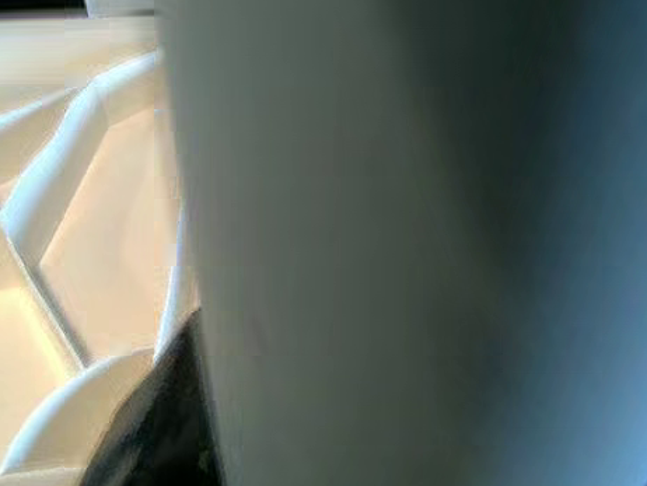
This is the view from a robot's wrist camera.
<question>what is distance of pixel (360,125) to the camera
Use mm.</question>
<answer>45 mm</answer>
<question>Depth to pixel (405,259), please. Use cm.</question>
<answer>4.8 cm</answer>
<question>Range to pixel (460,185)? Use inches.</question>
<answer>1.8 in</answer>
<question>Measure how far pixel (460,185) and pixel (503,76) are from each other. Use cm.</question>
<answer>0.9 cm</answer>
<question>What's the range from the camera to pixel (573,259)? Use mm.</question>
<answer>46 mm</answer>
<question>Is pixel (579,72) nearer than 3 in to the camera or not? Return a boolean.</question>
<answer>True</answer>
